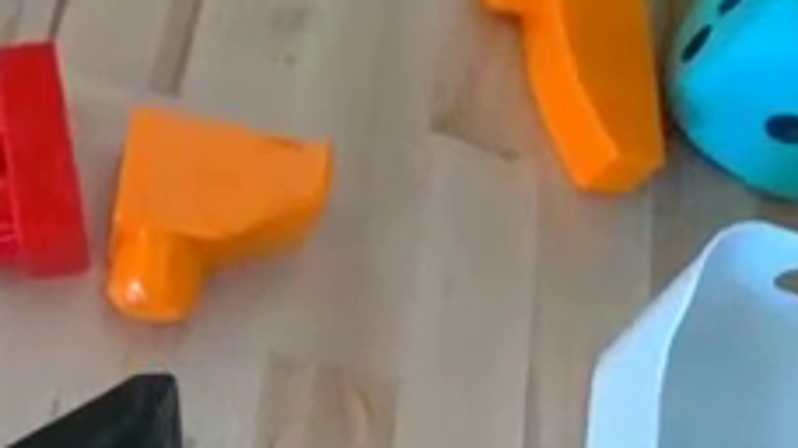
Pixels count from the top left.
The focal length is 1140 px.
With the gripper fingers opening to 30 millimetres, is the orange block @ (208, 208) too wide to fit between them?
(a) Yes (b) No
a
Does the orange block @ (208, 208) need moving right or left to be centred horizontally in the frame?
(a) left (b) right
b
